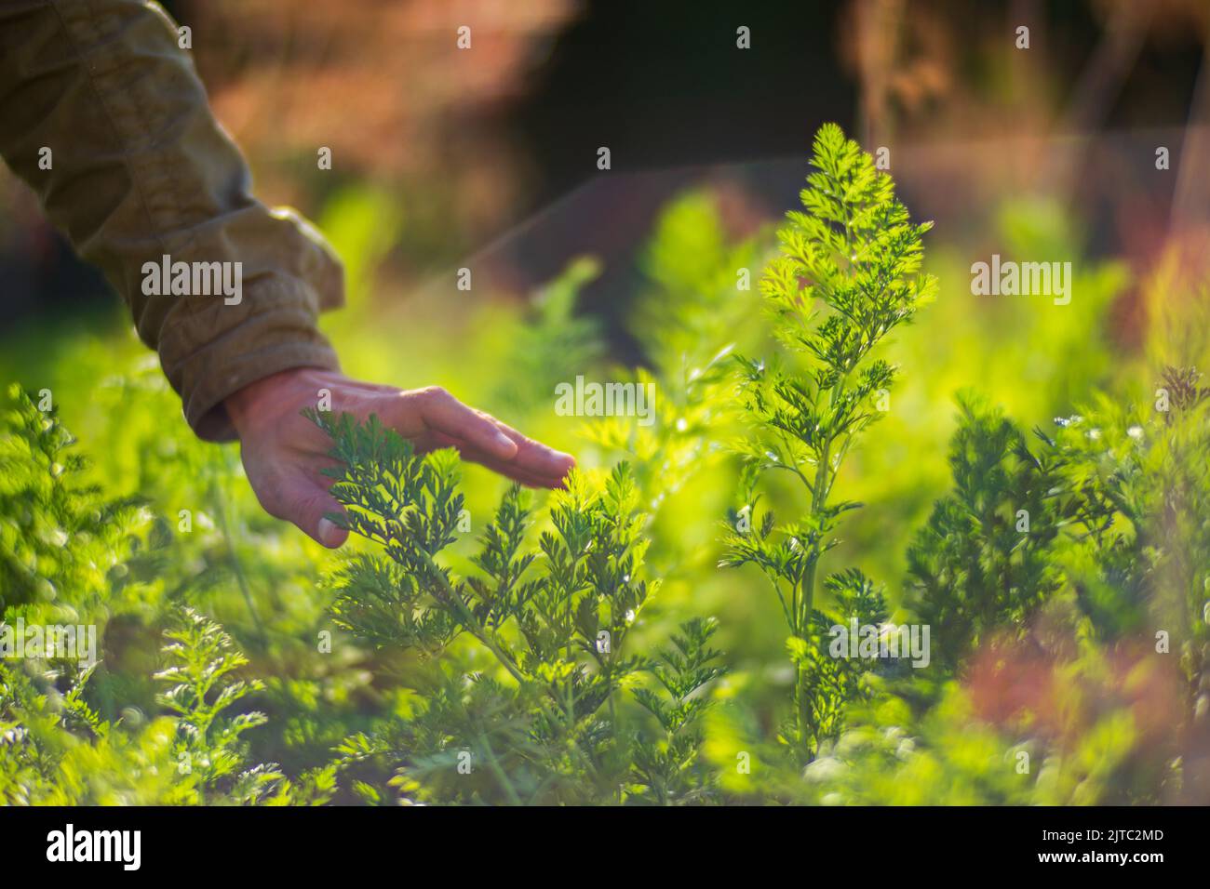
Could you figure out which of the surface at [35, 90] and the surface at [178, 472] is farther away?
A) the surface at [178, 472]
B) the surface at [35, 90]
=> A
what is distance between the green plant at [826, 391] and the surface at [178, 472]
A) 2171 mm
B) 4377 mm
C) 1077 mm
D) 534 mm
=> D
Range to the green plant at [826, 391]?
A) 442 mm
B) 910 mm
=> B
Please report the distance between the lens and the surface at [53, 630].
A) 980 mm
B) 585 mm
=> A
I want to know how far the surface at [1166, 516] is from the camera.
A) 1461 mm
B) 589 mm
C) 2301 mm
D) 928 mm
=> D
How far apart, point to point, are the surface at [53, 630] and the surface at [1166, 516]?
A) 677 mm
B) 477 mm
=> A
